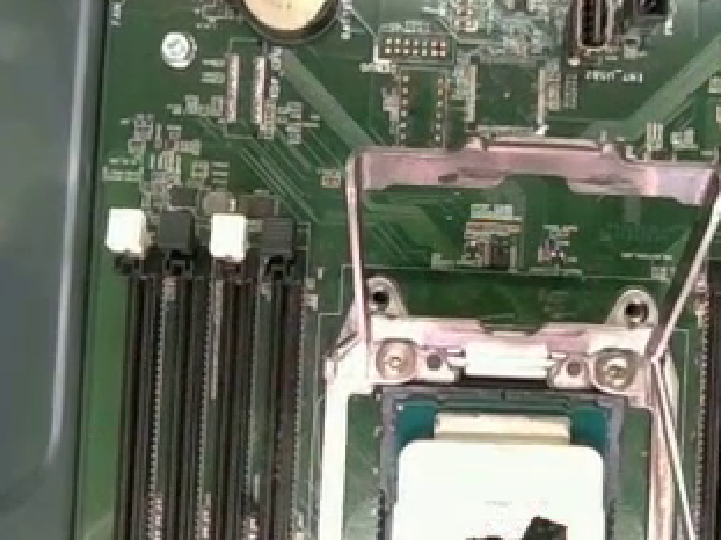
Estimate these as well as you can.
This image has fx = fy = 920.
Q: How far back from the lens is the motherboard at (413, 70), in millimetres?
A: Roughly 200 millimetres.
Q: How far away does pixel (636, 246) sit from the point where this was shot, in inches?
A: Roughly 7.8 inches.
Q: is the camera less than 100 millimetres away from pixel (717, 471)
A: no
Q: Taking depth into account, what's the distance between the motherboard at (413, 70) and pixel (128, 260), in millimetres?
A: 72 millimetres or so.
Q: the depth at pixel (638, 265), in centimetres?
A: Maybe 19.7 centimetres.
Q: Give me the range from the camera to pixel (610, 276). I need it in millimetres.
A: It's about 198 millimetres away.
